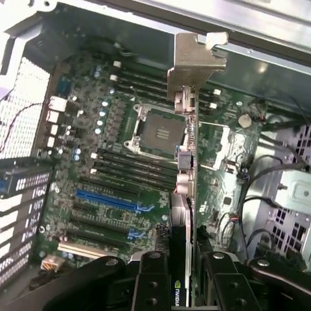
<question>What's the depth to the motherboard located at x=112, y=168 (cm)?</question>
<answer>38.1 cm.</answer>
<question>Length of the straight line joining the spot at pixel x=62, y=141 and the motherboard located at x=112, y=168 (cm)?</question>
<answer>8.3 cm.</answer>
<question>I'm trying to figure out how much farther back the gpu located at x=185, y=188 is than the spot at pixel x=197, y=52. Any idea (cm)?</question>
<answer>3.4 cm.</answer>
<question>Compute the norm of the vector from the spot at pixel x=74, y=152 to the gpu located at x=185, y=188. I need it in cm.</question>
<answer>27.3 cm.</answer>
<question>What's the depth to the spot at pixel x=62, y=141 (cm)?</question>
<answer>38.0 cm.</answer>
<question>What's the depth to the spot at pixel x=270, y=41 (cm)?</question>
<answer>22.6 cm.</answer>
